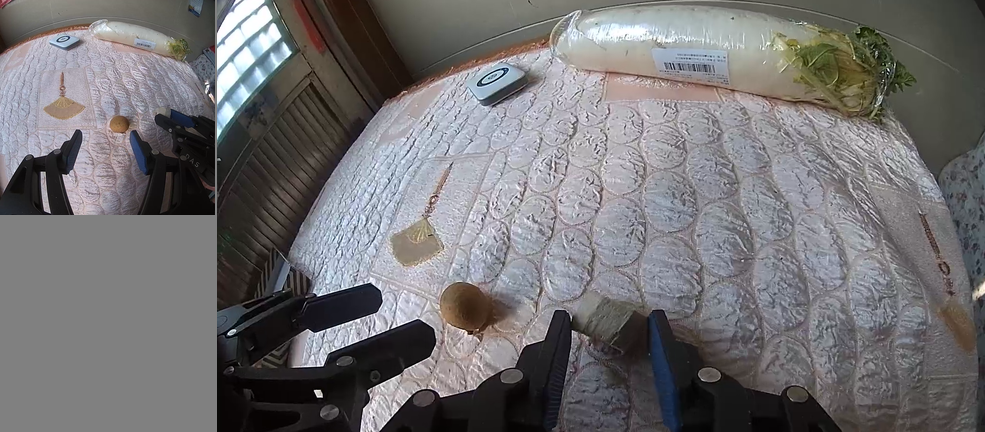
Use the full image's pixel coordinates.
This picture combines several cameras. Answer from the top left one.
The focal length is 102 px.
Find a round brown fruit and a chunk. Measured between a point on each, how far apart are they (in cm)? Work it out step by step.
Round brown fruit: at (119, 124), depth ≈ 13.9 cm
Chunk: at (162, 110), depth ≈ 15.1 cm
Difference in the image plane ≈ 7.7 cm
Depth difference = 15.1 - 13.9 = 1.2 cm
Straight-line distance = √(difference in the image plane² + depth difference²) = √(7.7² + 1.2²) = 7.8 cm
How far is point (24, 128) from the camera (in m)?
0.140
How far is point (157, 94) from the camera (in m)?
0.193
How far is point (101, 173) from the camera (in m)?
0.128
